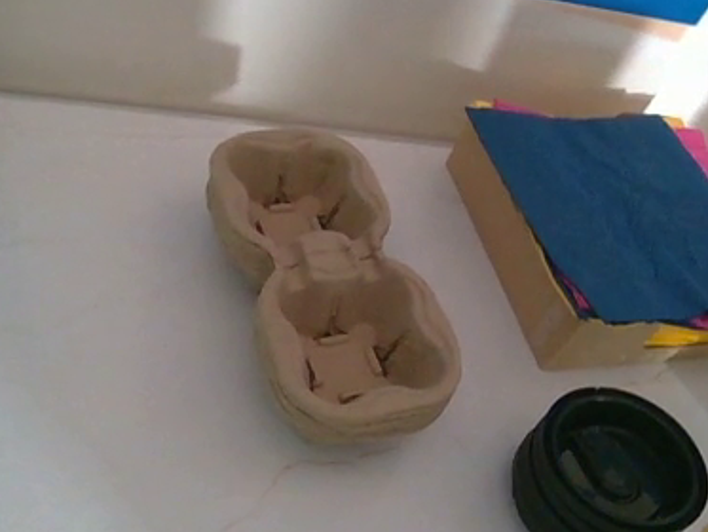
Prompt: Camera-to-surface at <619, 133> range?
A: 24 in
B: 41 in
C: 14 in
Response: A

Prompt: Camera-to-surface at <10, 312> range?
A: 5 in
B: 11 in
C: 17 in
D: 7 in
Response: C

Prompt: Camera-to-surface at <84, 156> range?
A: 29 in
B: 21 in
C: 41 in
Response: B

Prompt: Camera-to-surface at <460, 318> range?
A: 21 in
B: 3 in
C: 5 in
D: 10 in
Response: A

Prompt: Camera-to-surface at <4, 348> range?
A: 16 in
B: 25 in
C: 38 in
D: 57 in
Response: A

